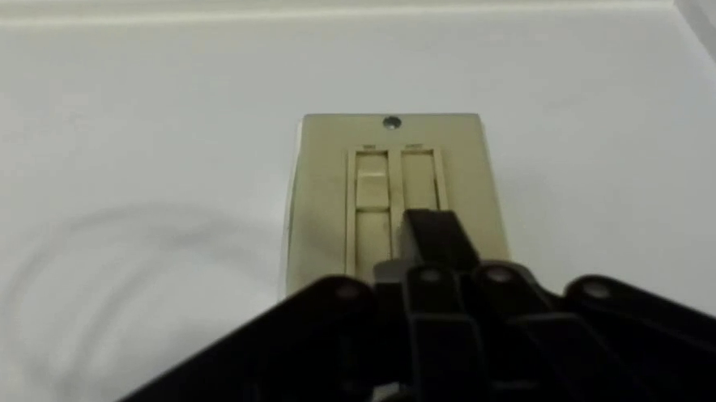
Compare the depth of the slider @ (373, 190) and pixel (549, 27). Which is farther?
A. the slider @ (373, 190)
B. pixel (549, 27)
B
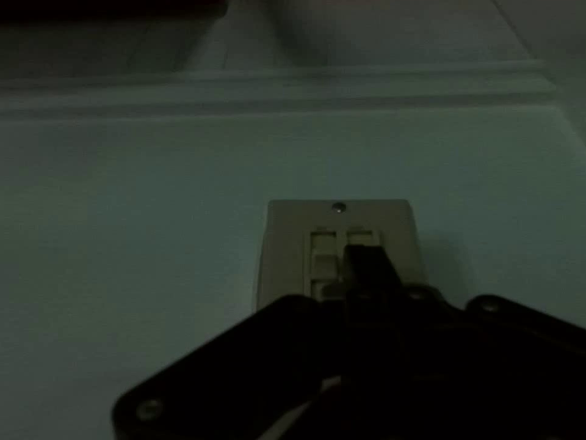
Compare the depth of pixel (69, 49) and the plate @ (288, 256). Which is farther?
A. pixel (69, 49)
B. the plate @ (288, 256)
A
